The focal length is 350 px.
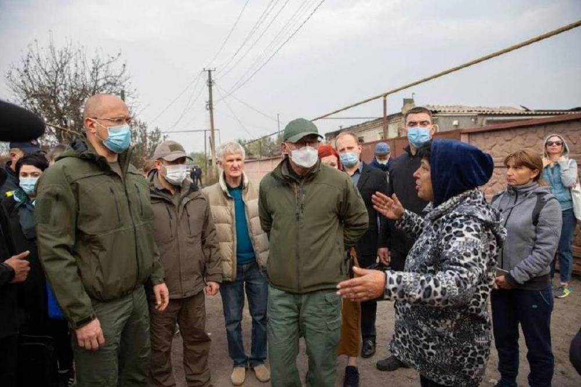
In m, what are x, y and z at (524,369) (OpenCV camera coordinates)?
(2.10, 1.58, 3.18)

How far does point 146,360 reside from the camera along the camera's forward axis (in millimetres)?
2473

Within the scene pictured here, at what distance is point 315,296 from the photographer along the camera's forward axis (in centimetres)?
248

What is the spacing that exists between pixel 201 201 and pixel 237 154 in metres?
0.52

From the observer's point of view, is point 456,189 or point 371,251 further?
point 371,251

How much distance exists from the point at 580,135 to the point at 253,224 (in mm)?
4615

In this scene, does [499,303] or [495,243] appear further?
[499,303]

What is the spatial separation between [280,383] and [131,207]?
1592 mm

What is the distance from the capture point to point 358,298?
150cm

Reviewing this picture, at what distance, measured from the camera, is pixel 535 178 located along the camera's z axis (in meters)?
2.76

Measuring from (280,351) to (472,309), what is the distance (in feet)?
4.39

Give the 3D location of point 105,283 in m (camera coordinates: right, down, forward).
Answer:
(-1.09, 0.53, 2.10)

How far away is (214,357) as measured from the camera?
12.1 feet

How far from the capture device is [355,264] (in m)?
3.42

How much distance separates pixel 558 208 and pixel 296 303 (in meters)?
2.05

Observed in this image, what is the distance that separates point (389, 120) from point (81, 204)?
16.0 meters

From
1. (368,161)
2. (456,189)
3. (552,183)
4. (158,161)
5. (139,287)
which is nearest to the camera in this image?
(456,189)

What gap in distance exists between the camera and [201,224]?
9.91 feet

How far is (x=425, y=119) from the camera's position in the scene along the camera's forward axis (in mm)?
3518

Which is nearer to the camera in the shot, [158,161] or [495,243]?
[495,243]

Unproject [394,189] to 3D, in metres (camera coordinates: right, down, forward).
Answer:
(1.01, -0.04, 3.47)

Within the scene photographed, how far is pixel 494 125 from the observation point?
18.6 feet

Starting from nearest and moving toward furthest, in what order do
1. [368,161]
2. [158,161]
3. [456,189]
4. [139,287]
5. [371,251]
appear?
1. [456,189]
2. [139,287]
3. [158,161]
4. [371,251]
5. [368,161]
